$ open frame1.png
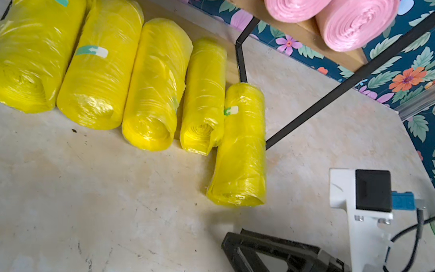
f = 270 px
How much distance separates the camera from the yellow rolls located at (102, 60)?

23.9 centimeters

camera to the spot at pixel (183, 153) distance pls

30.9 centimeters

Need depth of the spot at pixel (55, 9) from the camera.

24.2 centimeters

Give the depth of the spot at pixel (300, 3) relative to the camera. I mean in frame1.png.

15.8 centimeters

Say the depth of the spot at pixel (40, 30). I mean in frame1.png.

22.2 centimeters

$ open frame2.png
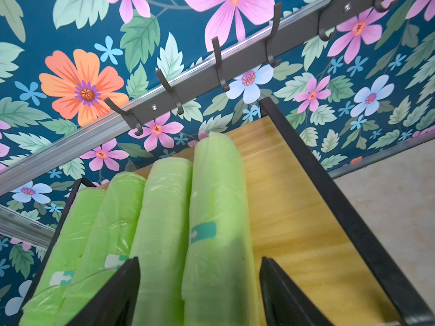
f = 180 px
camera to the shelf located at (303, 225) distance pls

15.0 centimeters

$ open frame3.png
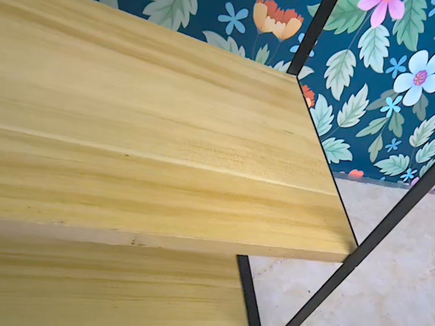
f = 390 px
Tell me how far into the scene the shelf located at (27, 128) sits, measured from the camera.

23.9 centimeters

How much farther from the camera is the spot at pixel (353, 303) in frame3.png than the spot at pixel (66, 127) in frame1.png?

20.1 centimeters

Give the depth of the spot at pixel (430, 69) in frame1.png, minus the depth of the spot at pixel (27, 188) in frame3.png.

47.8 centimeters

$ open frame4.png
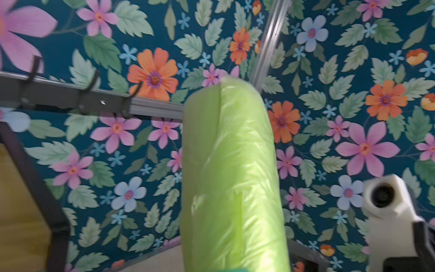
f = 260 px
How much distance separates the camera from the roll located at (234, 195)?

8.3 centimeters

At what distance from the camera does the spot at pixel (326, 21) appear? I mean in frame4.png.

71.6 centimeters

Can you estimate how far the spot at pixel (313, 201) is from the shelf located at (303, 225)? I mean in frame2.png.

2.2 centimeters

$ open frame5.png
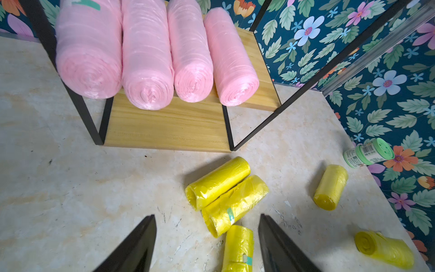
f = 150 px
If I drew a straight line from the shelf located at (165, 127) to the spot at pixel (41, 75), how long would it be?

27.0 centimeters

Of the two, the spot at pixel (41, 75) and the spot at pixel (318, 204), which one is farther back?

the spot at pixel (318, 204)

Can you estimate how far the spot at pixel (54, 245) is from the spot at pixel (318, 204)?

55.6 centimeters

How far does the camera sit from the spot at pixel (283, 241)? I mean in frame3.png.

24.0 centimeters

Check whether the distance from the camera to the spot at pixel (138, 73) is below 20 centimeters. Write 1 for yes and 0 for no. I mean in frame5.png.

1

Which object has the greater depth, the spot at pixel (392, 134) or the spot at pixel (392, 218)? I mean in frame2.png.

the spot at pixel (392, 134)

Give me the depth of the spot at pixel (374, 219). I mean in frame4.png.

21.0 centimeters

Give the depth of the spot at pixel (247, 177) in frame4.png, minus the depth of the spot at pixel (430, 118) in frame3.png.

-54.4 centimeters

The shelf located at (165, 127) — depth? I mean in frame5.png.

35.1 centimeters

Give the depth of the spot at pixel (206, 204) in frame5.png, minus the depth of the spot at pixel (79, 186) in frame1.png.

4.3 centimeters

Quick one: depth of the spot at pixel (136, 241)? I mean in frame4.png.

70.8 centimeters

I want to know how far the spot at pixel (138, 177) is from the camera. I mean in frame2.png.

18.6 centimeters

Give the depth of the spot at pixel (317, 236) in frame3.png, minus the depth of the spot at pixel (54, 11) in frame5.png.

-8.2 centimeters

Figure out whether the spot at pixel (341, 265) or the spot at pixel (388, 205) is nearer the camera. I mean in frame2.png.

the spot at pixel (341, 265)

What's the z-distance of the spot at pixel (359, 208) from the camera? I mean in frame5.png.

47.3 centimeters

